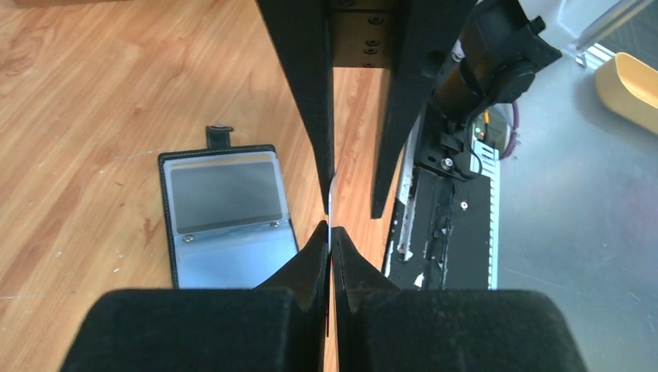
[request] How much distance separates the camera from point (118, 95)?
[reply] 29.8 centimetres
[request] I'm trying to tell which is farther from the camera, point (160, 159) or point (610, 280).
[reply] point (610, 280)
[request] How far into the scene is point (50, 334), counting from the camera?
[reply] 22.3 centimetres
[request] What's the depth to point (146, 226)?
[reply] 26.7 centimetres
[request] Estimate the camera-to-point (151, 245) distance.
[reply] 26.3 centimetres
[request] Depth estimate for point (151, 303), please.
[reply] 3.3 centimetres
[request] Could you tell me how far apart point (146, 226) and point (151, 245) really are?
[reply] 1.6 centimetres
